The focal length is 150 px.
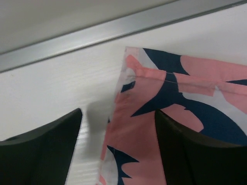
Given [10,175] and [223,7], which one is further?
[223,7]

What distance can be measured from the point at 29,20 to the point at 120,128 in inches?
5.61

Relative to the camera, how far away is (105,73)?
0.16 metres

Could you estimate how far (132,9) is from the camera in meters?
0.16

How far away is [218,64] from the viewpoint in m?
0.15

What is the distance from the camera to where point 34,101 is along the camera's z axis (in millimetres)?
172

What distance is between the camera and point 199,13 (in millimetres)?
157

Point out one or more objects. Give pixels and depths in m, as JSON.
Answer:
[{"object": "metal rail", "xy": [115, 31], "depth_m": 0.166}]

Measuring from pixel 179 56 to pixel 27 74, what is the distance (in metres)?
0.17

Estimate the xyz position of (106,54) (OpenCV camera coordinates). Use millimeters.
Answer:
(-18, -43, 165)

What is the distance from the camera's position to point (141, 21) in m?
0.16

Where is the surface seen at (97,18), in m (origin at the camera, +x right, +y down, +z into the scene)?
(-0.029, -0.083, 0.166)

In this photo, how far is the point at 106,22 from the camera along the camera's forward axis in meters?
0.17

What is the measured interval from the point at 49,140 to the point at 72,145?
0.138 feet

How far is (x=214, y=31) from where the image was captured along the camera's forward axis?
153 mm

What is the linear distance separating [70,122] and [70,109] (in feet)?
0.17

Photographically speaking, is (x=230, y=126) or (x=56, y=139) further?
(x=230, y=126)

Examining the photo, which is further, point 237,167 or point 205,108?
point 205,108
